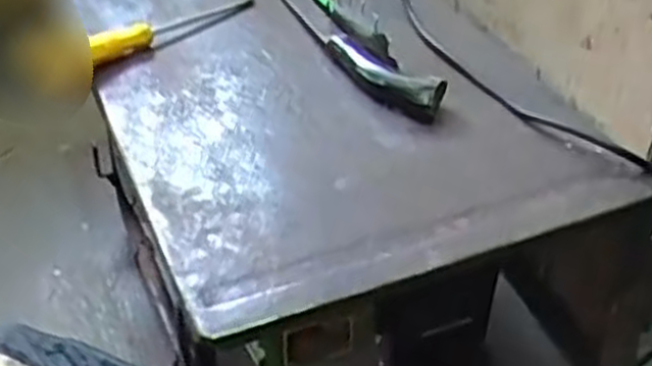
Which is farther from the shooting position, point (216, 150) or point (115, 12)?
point (115, 12)

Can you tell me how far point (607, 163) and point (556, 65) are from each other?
9.6 cm

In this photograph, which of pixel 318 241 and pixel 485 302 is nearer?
pixel 318 241

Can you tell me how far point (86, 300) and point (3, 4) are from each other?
54.2 cm

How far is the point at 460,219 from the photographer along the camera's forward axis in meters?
0.508

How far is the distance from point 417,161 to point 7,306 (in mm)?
436

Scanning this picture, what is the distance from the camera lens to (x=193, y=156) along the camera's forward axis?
558mm

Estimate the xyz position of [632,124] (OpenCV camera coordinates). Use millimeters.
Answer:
(214, -41, 562)

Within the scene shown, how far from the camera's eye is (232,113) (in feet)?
1.950

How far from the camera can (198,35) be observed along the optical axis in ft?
2.202

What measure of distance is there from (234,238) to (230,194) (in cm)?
4.2

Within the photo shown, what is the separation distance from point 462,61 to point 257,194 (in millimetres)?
215

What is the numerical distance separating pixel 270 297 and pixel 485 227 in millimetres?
142

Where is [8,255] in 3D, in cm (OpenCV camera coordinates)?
(-31.4, 7.2, 81.1)

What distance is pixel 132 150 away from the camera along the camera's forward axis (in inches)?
22.09

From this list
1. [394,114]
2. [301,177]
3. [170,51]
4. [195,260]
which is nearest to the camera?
[195,260]

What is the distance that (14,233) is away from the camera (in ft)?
2.729

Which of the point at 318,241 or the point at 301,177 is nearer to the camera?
the point at 318,241

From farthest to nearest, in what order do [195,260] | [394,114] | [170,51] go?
[170,51]
[394,114]
[195,260]

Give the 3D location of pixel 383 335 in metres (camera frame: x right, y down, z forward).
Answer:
(0.049, 0.130, 0.692)

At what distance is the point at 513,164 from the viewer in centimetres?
54.6

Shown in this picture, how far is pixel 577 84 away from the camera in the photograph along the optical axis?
59.9 centimetres

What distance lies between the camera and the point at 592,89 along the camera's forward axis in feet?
1.912
